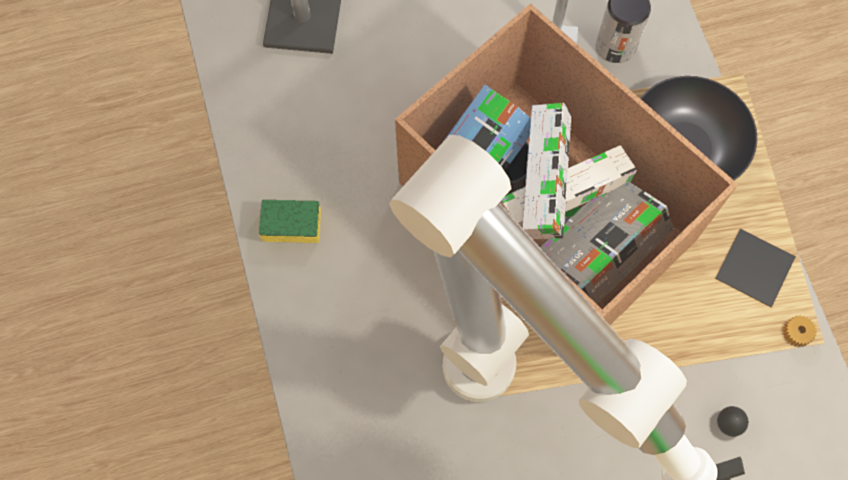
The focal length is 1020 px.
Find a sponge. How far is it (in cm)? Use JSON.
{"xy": [290, 221], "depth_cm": 152.3}
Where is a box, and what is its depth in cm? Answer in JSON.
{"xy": [609, 239], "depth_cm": 143.0}
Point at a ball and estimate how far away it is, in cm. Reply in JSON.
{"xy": [732, 421], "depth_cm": 141.6}
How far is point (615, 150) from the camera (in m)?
1.457
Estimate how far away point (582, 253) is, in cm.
143.3
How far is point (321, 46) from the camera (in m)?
1.643
